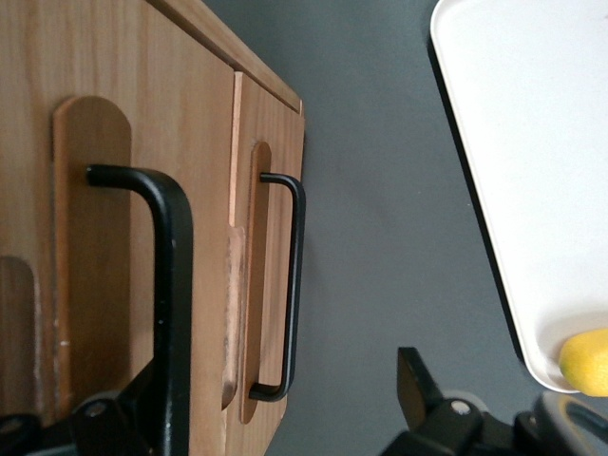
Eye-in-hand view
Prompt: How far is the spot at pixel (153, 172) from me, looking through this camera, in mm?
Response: Approx. 117mm.

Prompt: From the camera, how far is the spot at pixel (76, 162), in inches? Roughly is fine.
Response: Approx. 4in.

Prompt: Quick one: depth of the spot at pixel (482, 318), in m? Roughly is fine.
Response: Approx. 0.36m.

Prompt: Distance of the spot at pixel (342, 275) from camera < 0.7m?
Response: Yes.

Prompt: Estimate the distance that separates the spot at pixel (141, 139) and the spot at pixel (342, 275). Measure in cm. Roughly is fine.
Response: Approx. 28cm.

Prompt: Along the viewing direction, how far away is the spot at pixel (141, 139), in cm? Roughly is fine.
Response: Approx. 14cm.

